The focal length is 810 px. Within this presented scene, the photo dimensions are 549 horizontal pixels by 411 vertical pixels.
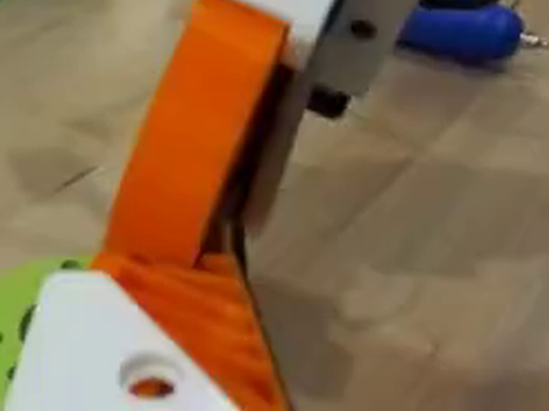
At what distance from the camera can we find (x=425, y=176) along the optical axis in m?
0.482

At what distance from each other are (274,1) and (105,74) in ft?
1.269

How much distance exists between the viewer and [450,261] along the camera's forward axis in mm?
429

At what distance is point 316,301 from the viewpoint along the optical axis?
39.7 cm

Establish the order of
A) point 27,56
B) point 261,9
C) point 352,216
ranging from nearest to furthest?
point 261,9, point 352,216, point 27,56

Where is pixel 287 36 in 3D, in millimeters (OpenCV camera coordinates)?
(3, -34, 162)

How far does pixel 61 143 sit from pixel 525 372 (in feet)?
0.920

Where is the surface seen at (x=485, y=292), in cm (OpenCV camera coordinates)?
(10.7, 4.4, 41.4)

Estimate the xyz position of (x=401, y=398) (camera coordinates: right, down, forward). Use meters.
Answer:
(0.055, 0.084, 0.359)

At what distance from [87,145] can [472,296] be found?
0.232 metres

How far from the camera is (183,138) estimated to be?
0.153m

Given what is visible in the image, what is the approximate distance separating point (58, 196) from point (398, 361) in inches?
7.82

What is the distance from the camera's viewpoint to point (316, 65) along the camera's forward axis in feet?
0.751

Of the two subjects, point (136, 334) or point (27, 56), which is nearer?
point (136, 334)

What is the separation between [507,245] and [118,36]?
1.000ft

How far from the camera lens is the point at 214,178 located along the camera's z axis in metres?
0.153

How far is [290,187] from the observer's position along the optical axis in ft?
1.511

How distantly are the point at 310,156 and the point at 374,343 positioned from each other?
143 mm

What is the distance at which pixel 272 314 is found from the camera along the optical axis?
386mm

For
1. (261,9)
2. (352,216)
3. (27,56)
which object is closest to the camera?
(261,9)

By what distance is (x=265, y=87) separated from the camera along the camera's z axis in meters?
0.159

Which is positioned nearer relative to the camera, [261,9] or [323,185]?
[261,9]
